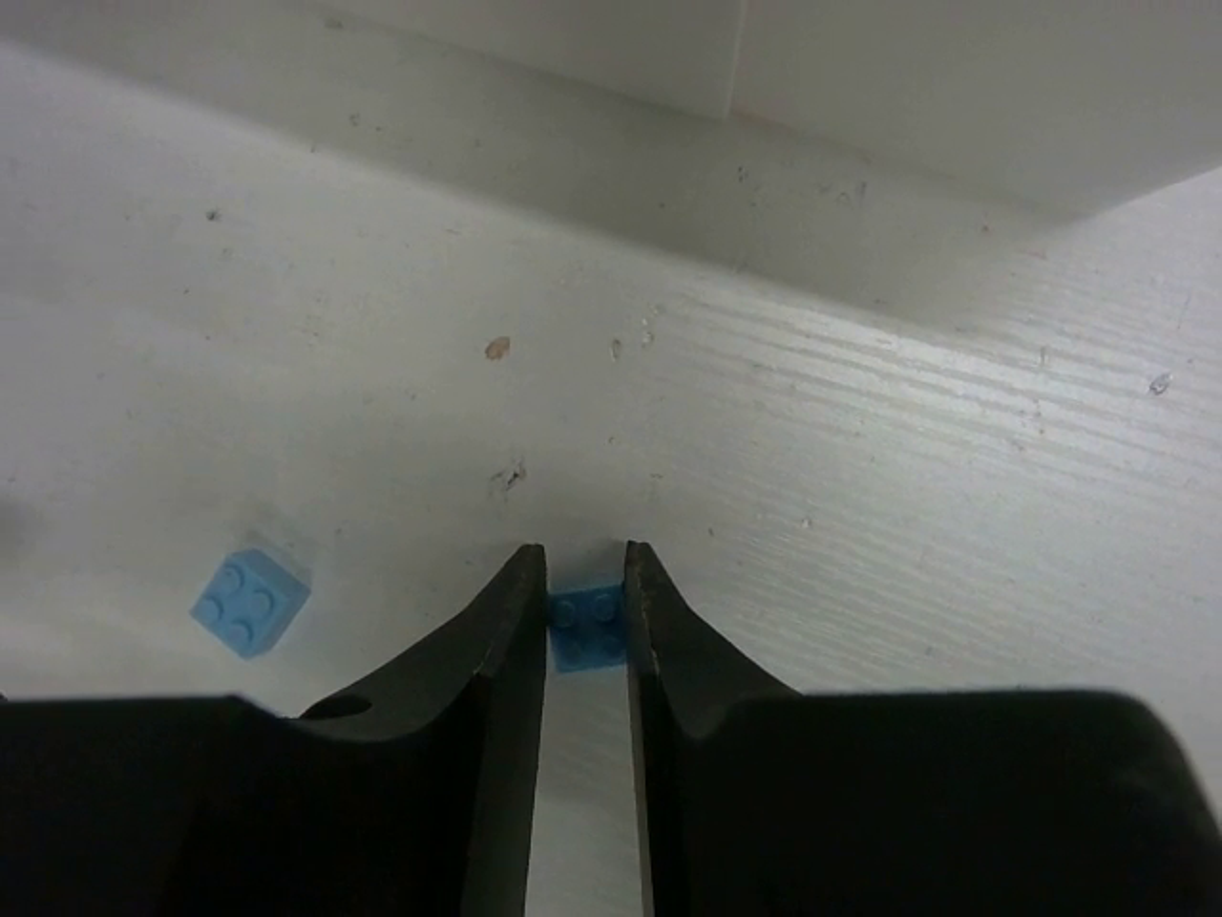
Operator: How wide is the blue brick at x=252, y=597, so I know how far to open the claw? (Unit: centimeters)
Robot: 1.8 centimeters.
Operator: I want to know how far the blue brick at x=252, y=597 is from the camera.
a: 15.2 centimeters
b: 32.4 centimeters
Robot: a
